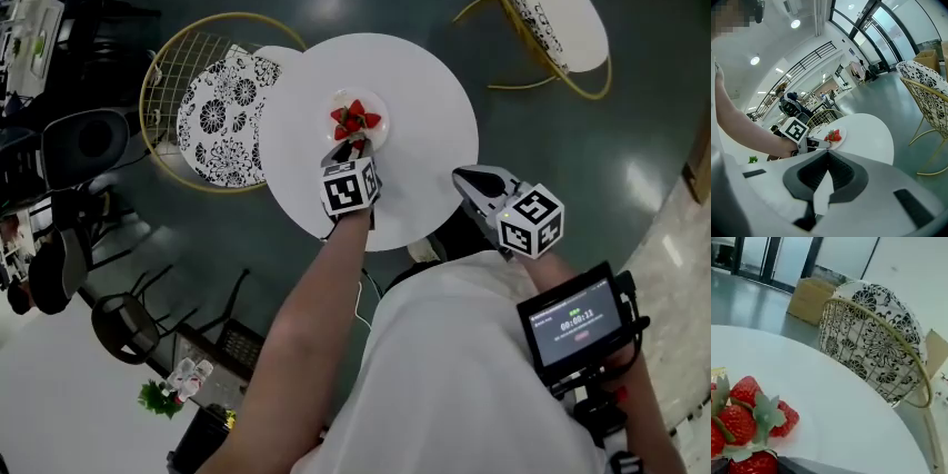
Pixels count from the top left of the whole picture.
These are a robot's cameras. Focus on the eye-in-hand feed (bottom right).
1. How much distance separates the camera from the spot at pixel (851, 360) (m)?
Roughly 0.572 meters from the viewpoint.
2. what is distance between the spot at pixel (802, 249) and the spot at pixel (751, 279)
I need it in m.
Around 1.221 meters, point to point.
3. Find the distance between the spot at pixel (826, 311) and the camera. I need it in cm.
61.6 centimeters.
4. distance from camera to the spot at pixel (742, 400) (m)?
The camera is 0.110 meters from the spot at pixel (742, 400).
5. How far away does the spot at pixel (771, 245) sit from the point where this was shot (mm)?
Depth: 2828 millimeters.
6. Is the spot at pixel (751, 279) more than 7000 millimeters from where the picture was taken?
no
